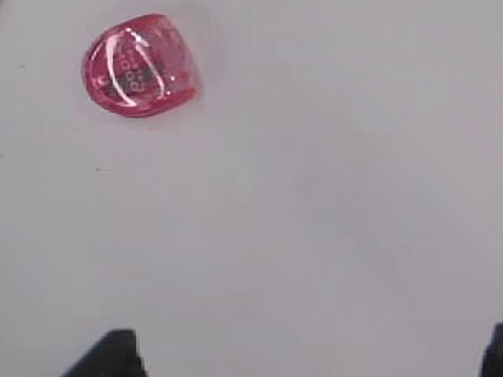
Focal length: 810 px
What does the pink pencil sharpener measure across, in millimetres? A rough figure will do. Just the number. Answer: 43
